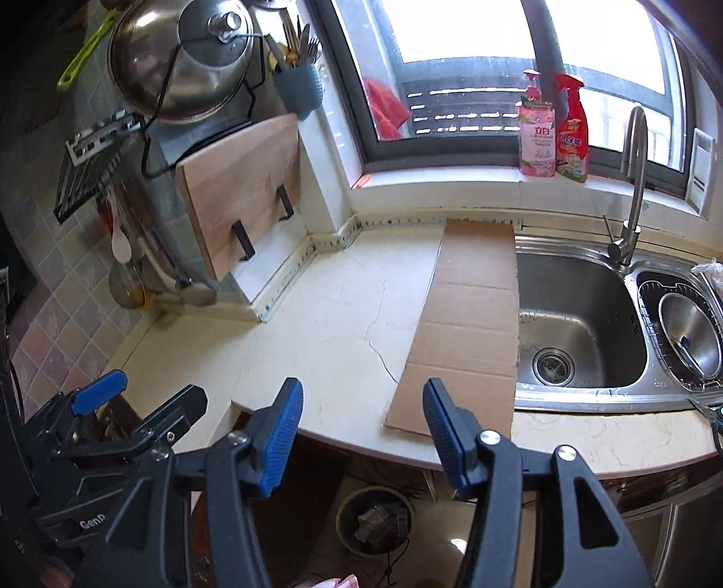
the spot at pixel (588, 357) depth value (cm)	48.7
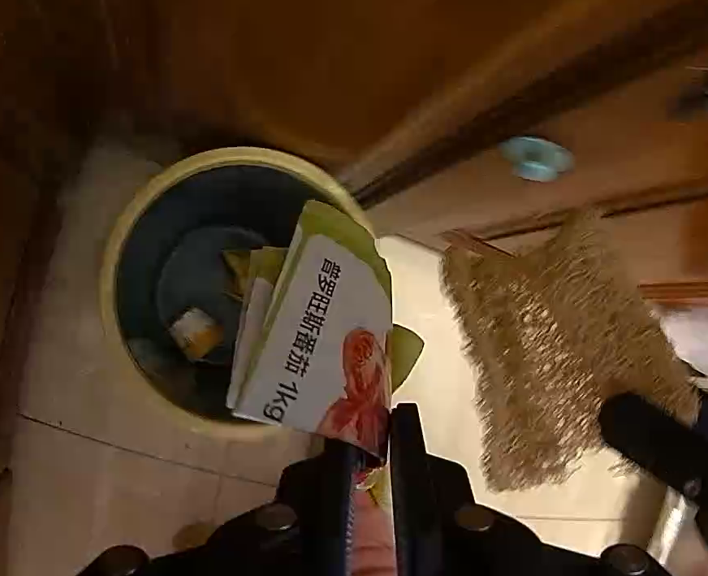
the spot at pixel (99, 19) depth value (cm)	26.6
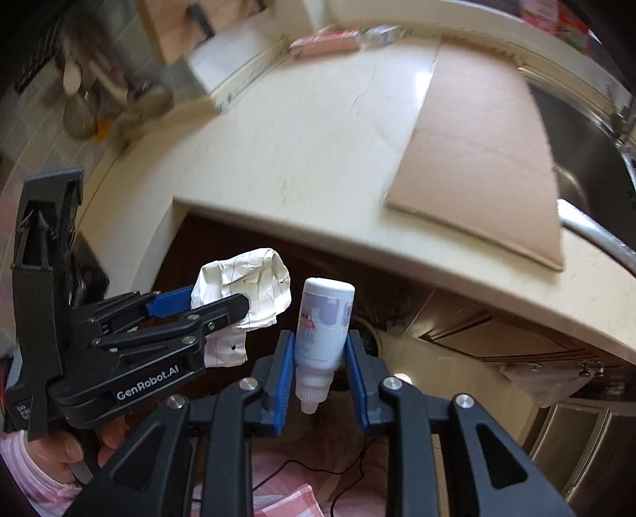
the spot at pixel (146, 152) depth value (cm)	40.0
